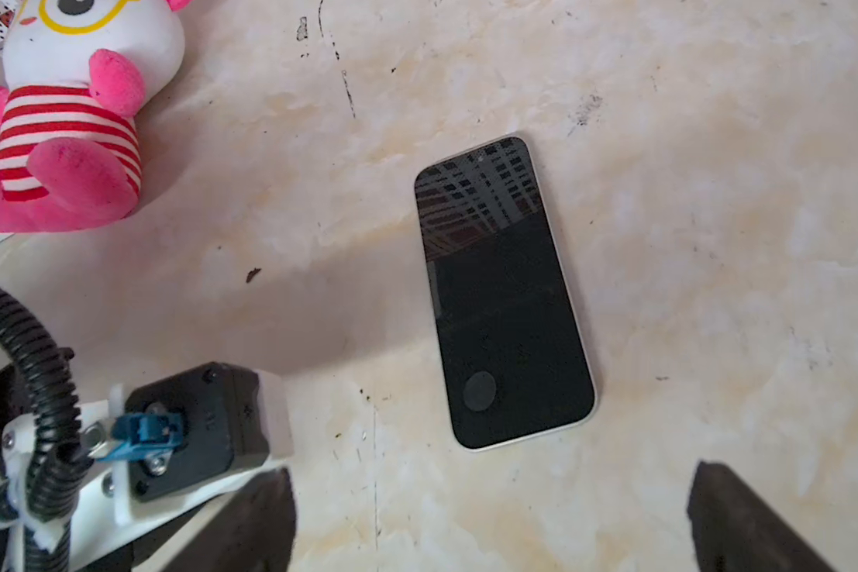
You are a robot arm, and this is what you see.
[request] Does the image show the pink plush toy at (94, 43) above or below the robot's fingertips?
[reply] above
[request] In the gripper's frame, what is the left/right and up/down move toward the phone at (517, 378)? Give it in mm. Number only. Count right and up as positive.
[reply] [14, -90]
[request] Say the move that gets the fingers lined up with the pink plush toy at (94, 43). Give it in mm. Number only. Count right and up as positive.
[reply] [-265, 30]
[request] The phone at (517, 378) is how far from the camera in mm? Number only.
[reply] 252
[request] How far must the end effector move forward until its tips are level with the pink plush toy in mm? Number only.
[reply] 295
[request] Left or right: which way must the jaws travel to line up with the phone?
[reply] right
